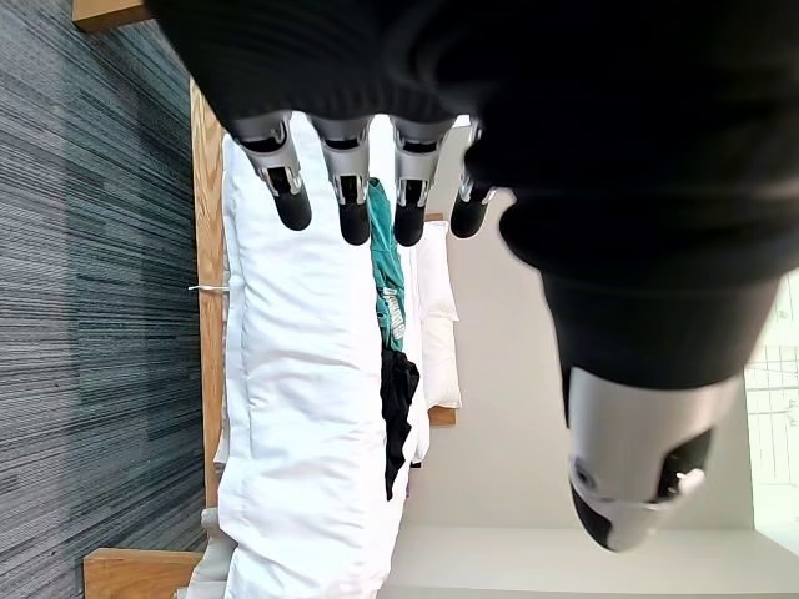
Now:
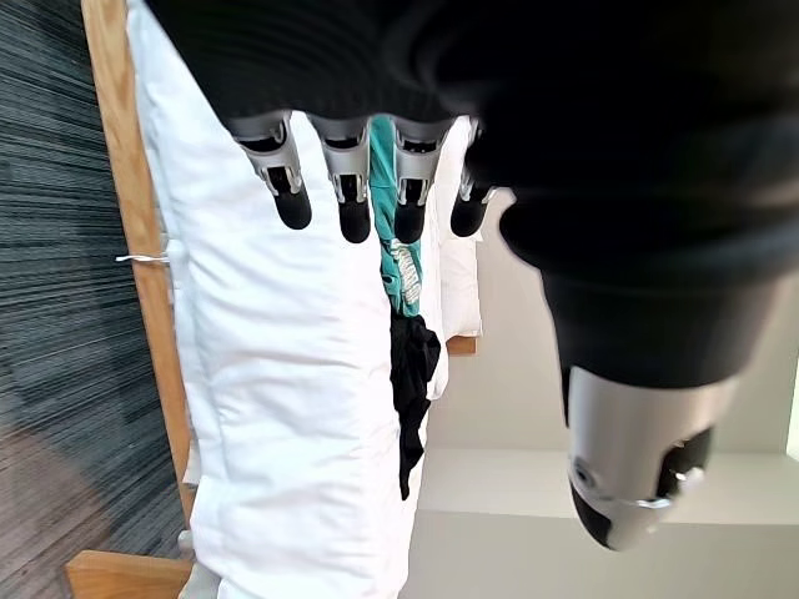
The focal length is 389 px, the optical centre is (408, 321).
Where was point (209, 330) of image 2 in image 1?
[254, 334]
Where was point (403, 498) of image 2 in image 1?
[388, 498]
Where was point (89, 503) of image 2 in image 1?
[110, 505]
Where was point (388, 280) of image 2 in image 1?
[380, 315]
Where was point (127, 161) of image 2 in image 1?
[208, 224]
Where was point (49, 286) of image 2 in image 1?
[114, 314]
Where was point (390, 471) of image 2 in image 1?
[378, 464]
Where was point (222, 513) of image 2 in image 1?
[245, 482]
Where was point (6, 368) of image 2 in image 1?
[75, 371]
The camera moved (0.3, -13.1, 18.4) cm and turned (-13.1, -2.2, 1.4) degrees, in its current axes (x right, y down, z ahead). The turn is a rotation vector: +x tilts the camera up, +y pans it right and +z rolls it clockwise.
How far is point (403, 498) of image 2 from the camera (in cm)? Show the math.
In image 1: (388, 498)
Lens distortion: small
With the camera's turn undone = (388, 498) rotated by (13.1, 2.2, -1.4) degrees = (407, 399)
Shift in y = 399 - 498 = -99 px
Pixels from centre = 399 - 321 = 78 px
Depth = (focal length · move down - pixels from centre · move ahead) / shift = (389 · (-13.1) - 78 · 18.4) / (-99) = (-5095.9 - 1435.2) / (-99) = -6531.1 / (-99) = 66.0 cm
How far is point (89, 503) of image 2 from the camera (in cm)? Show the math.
In image 1: (110, 505)
Lens distortion: small
With the camera's turn undone = (110, 505) rotated by (13.1, 2.2, -1.4) degrees = (157, 408)
Shift in y = 408 - 503 = -95 px
Pixels from centre = 408 - 321 = 87 px
Depth = (focal length · move down - pixels from centre · move ahead) / shift = (389 · (-13.1) - 87 · 18.4) / (-95) = (-5095.9 - 1600.8) / (-95) = -6696.7 / (-95) = 70.5 cm
